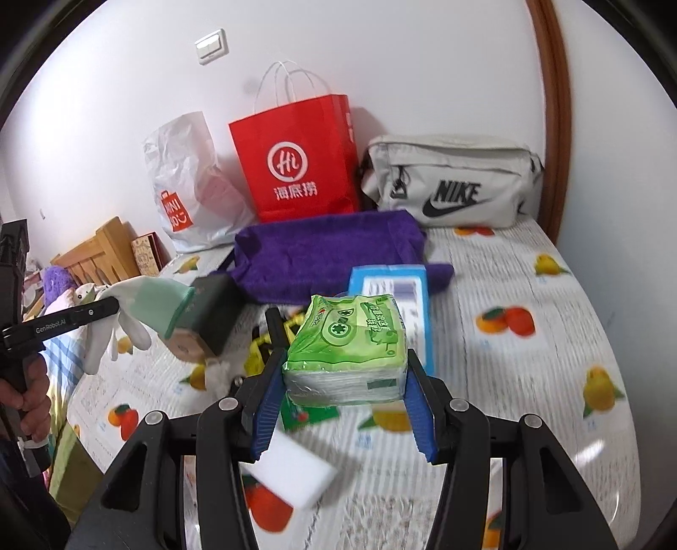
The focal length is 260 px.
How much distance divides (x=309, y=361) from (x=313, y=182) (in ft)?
1.494

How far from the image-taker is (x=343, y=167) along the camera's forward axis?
0.460 meters

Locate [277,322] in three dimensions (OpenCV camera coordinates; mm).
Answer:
(-86, 44, 328)

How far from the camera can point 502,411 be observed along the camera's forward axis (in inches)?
7.88

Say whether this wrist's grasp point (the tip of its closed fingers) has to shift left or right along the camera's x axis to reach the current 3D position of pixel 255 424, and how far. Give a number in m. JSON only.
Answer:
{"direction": "left", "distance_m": 0.027}

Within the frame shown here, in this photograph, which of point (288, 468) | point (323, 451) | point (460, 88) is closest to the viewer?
point (288, 468)

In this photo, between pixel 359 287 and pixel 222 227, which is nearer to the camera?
pixel 359 287

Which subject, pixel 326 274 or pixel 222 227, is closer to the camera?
pixel 326 274

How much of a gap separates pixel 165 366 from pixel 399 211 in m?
0.477

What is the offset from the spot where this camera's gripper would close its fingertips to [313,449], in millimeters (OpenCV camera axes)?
(-29, 116, 81)

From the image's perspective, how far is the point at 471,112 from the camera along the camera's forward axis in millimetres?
435

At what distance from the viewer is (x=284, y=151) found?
1.482ft

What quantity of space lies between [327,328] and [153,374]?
35.4 centimetres

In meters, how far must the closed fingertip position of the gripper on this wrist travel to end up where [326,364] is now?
0.032

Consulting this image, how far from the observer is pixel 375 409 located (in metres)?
0.235

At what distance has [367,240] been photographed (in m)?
0.470

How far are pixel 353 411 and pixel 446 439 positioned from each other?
0.193 m

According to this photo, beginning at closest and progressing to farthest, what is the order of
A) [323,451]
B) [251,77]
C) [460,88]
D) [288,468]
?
1. [288,468]
2. [323,451]
3. [460,88]
4. [251,77]

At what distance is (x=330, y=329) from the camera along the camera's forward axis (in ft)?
0.385

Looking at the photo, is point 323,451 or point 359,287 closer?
point 323,451

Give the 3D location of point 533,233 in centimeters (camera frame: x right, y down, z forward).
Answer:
(39.1, -11.3, 42.6)

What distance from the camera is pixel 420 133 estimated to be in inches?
19.53

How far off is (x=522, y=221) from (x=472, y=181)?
6.93 inches

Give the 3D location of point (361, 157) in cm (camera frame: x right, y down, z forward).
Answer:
(4.1, -29.9, 54.3)

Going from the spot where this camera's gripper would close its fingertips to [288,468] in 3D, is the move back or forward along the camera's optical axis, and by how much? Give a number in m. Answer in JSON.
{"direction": "forward", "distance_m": 0.043}

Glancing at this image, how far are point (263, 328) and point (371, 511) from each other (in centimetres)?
26.8

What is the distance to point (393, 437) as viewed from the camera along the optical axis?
209mm
